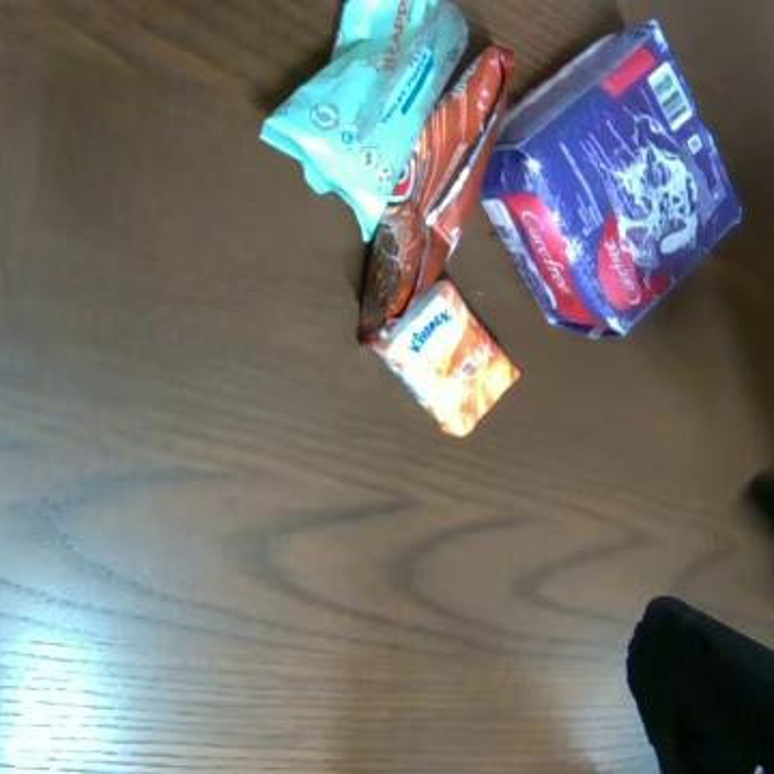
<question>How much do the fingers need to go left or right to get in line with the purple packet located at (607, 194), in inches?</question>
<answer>right by 6.4</answer>
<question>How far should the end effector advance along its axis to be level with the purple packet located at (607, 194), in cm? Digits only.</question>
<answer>30.2</answer>
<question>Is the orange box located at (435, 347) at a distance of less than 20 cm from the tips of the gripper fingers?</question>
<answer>no</answer>
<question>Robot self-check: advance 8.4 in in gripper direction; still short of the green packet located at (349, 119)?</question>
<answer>yes</answer>
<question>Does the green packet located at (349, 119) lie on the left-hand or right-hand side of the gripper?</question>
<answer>right</answer>
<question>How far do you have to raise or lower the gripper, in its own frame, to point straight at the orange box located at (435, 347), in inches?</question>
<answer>down by 2.8</answer>
